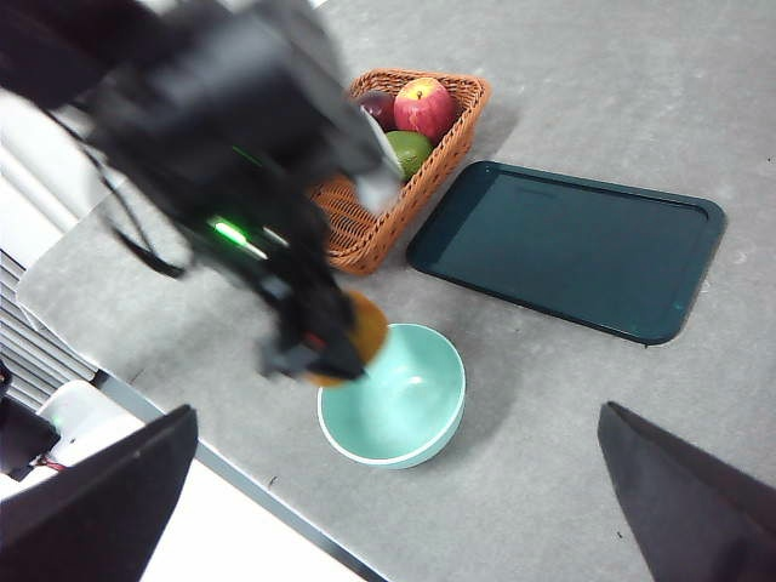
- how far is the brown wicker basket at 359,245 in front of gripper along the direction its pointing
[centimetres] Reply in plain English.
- The forward distance from the fingertips along the gripper's pointing direction to the brown wicker basket at 359,245 is 39.5 centimetres.
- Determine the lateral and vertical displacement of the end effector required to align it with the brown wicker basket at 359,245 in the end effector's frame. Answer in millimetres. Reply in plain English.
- The alignment correction needed for the brown wicker basket at 359,245 in the gripper's own frame is 37 millimetres to the left and 77 millimetres down.
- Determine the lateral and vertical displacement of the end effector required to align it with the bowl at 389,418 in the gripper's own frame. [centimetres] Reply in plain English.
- To center the bowl at 389,418 on the tool axis, the gripper moves 0.7 centimetres to the left and 19.9 centimetres down.
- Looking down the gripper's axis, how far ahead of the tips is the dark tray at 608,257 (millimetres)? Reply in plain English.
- Along where the gripper points, the separation between its tips and the dark tray at 608,257 is 372 millimetres.
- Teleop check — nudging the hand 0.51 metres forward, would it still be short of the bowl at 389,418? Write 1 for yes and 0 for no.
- 0
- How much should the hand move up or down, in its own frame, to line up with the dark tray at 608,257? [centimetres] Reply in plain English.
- The up/down offset of the dark tray at 608,257 from the tool axis, in the gripper's frame, is 8.2 centimetres down.
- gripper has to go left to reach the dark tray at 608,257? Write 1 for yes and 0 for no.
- 0
